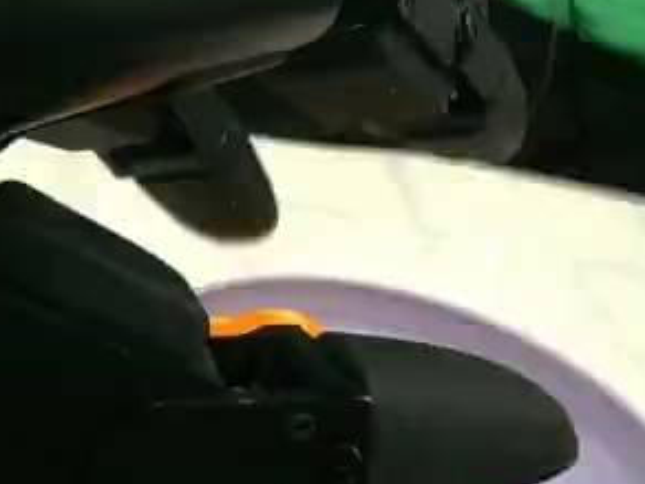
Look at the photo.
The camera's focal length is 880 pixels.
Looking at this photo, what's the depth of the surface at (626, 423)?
12.4 inches
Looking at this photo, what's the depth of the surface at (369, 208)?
19.1 inches
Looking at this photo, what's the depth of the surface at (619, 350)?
16.4 inches
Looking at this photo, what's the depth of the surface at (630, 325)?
17.4 inches
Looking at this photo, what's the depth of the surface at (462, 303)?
16.4 inches
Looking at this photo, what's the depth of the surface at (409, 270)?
17.1 inches
